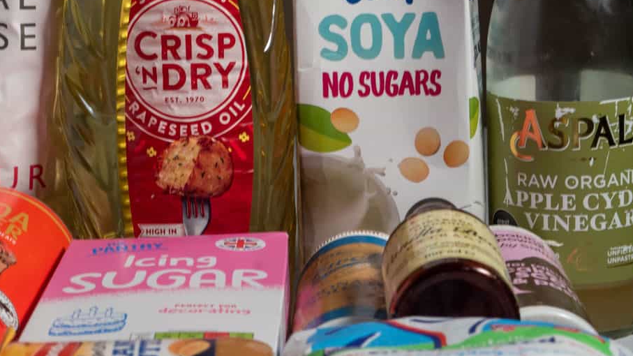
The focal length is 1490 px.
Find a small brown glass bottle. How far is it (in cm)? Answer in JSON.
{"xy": [446, 267], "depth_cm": 53.1}
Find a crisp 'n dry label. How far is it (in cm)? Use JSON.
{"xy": [185, 87], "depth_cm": 66.0}
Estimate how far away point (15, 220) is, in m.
0.626
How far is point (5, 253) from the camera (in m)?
0.603
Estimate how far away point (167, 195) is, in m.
0.670
